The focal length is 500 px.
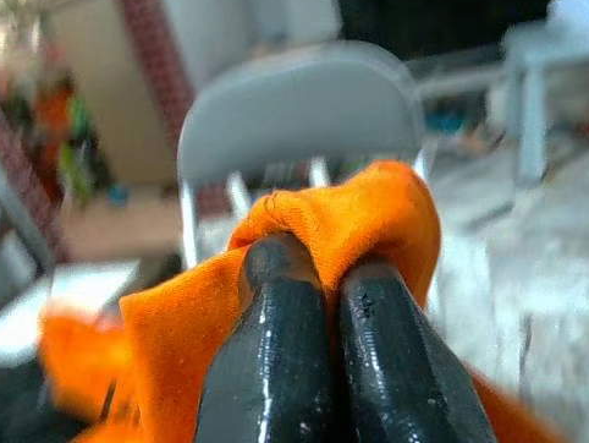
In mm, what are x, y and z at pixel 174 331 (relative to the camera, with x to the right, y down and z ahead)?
(-24, 22, 98)

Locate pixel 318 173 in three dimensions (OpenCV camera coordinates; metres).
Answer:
(0.048, -0.093, 0.969)

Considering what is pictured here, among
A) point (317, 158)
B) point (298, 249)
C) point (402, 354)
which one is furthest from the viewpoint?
point (317, 158)

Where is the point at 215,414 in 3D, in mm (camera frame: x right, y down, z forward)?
(-10, 24, 60)

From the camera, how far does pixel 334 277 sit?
76 mm

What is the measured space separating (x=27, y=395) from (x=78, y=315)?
0.184ft

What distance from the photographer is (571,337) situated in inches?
44.17

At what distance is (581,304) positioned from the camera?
120.5 centimetres

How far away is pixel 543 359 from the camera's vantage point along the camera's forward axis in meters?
1.090

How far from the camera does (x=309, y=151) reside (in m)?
0.865

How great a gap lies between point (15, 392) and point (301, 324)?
0.316 metres

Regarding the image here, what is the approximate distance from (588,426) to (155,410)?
108.5 cm

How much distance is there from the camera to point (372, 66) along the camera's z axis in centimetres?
82.2

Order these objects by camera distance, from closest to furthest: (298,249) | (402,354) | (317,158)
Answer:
(402,354), (298,249), (317,158)

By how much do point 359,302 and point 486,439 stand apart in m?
0.023

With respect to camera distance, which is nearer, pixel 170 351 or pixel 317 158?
pixel 170 351

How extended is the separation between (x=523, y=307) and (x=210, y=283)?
1.304 meters

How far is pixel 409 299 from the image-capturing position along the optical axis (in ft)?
0.231

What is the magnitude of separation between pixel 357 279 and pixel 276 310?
0.014m

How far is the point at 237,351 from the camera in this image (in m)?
0.064

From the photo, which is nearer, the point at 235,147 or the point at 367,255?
the point at 367,255

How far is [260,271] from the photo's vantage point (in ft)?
0.249
